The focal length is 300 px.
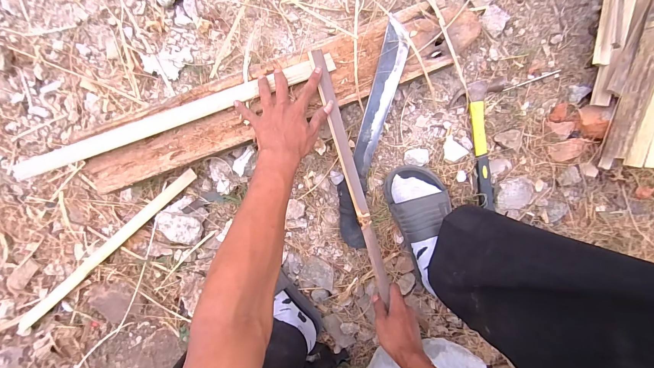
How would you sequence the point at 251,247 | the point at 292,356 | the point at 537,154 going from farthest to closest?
the point at 537,154
the point at 292,356
the point at 251,247

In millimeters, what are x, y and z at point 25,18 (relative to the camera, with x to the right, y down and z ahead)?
(-569, -313, 557)

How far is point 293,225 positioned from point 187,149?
0.234 metres

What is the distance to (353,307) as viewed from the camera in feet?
2.067

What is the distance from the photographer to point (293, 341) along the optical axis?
0.502 metres

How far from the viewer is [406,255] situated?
58.7cm

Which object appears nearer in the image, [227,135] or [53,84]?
[227,135]

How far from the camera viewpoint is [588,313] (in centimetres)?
26.2

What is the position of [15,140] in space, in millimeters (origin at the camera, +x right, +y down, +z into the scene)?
(-616, -86, 585)

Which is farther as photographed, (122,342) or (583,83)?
(122,342)

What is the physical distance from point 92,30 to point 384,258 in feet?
2.290

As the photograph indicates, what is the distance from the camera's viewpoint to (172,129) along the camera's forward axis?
495 millimetres

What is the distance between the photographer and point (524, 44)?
1.730 feet

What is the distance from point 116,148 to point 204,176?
14.4 cm

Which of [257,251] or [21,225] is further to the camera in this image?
[21,225]

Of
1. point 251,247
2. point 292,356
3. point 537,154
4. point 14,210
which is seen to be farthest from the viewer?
point 14,210

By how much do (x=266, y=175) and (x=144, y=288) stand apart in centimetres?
44.0

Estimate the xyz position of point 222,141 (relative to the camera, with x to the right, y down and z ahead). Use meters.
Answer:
(-0.179, -0.072, 0.504)

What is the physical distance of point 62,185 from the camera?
23.13 inches

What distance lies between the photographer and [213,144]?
50.4 centimetres

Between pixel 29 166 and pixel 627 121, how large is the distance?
3.104ft

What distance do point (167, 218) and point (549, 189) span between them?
2.337 feet

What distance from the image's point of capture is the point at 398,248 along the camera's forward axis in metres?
0.579
